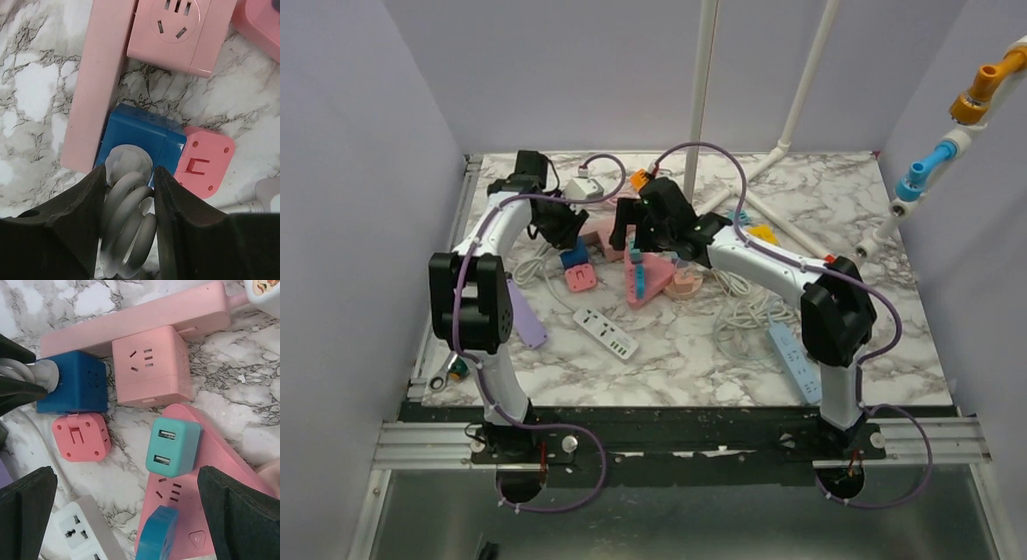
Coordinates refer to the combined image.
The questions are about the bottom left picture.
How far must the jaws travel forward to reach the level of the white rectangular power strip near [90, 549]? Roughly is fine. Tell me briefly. 11 mm from the fingertips.
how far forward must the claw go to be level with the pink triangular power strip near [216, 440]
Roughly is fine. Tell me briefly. 50 mm.
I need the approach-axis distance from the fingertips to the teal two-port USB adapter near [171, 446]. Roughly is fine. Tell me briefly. 28 mm forward.
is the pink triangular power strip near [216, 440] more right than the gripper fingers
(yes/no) Yes.
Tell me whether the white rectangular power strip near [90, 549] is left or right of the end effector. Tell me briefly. Left, as far as I can tell.
